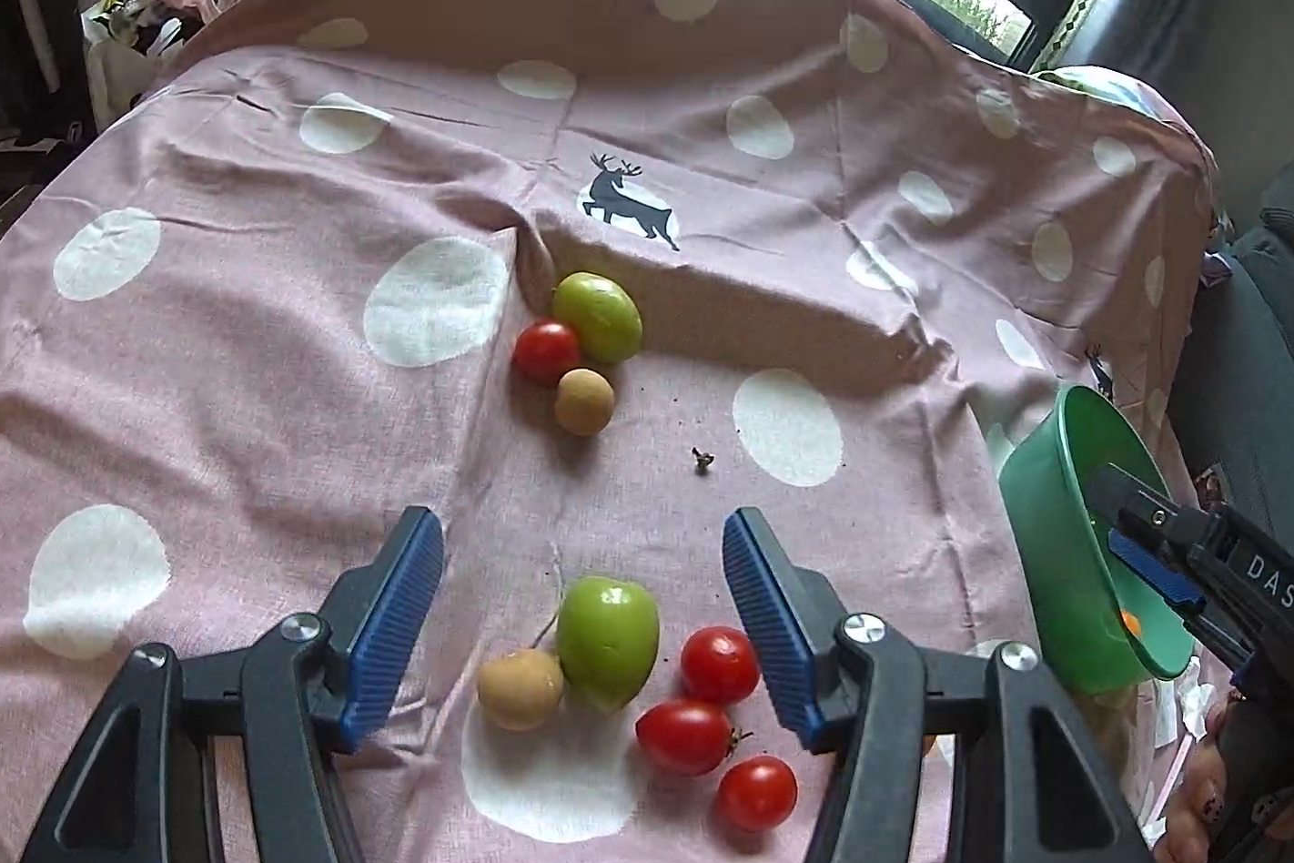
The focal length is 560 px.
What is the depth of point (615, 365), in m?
0.26
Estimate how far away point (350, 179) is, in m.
0.28
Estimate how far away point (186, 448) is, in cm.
17.4
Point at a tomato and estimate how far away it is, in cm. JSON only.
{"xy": [716, 663], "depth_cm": 16.4}
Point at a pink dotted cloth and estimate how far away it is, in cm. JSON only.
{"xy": [241, 338], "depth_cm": 20.7}
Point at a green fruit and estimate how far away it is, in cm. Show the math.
Location: (605, 321)
Edges: (566, 278), (633, 355)
Size in pixels = √((633 - 566)² + (355 - 278)²) = 102 px
True size ≈ 4.6 cm
Depth = focal length · true size / size in pixels = 560 · 4.6 / 102 = 25.3 cm
